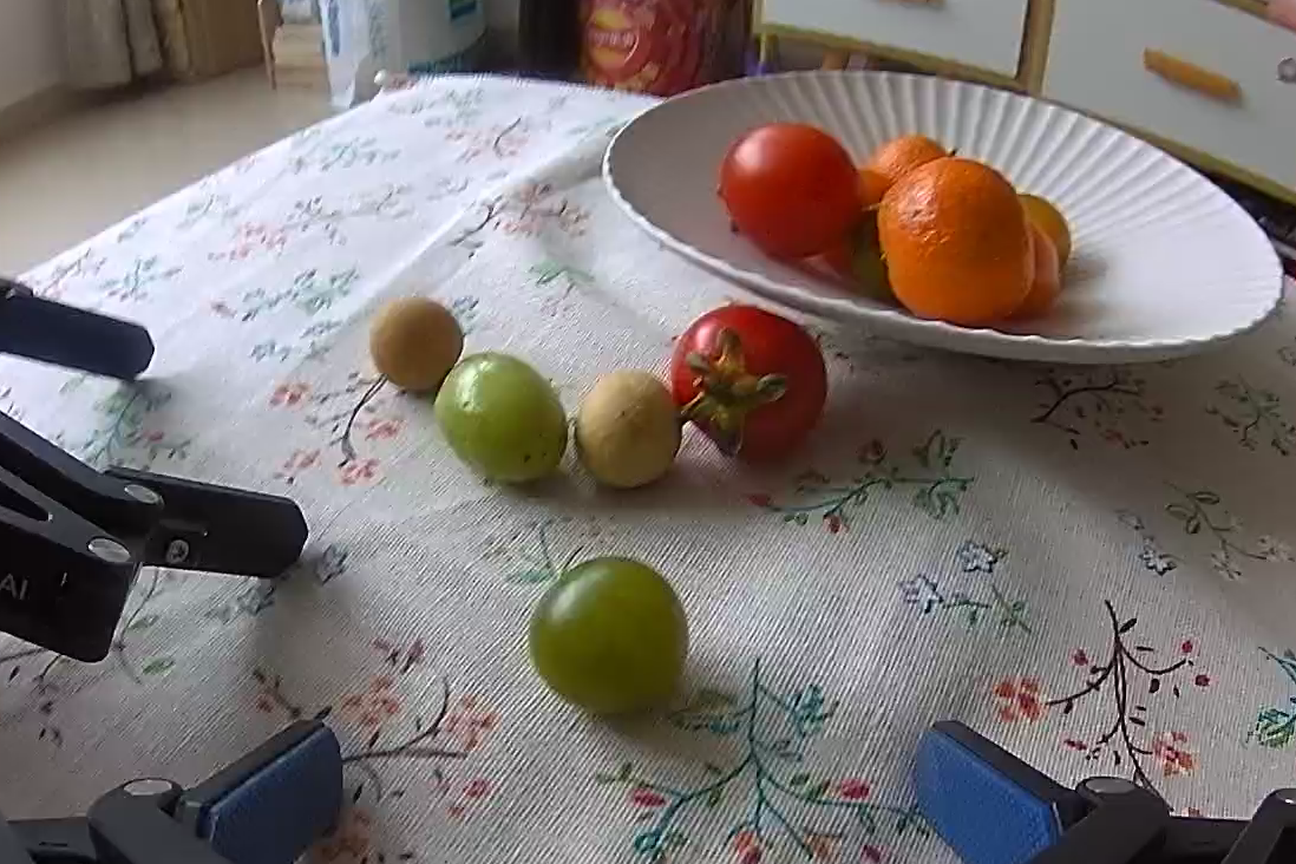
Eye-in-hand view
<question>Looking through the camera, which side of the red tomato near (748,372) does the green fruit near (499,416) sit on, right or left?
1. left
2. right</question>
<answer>1. left</answer>
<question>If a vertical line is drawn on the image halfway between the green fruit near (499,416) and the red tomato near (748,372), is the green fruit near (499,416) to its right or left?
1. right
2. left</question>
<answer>2. left</answer>
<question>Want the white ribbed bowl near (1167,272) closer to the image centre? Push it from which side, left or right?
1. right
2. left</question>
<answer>1. right</answer>
